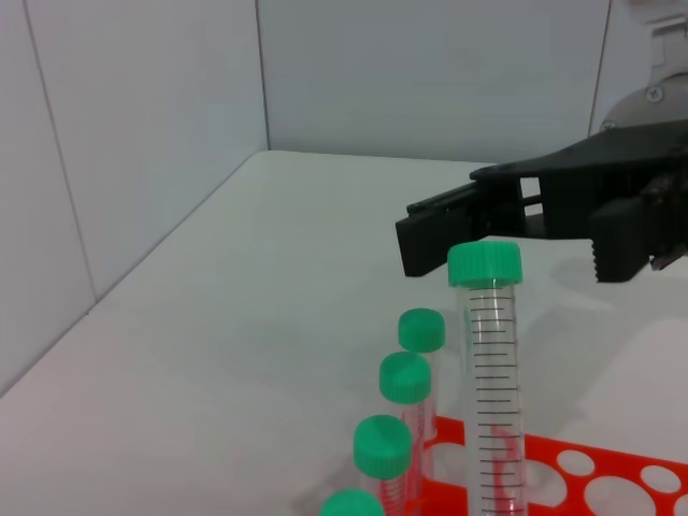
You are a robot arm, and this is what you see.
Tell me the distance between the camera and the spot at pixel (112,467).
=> 37.5 cm
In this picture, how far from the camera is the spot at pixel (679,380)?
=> 43.3 cm
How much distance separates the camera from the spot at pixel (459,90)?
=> 74.7 cm
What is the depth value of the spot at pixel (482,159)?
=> 78.4 cm
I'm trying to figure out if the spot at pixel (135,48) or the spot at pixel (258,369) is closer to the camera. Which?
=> The spot at pixel (258,369)
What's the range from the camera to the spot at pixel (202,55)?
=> 63.8 cm
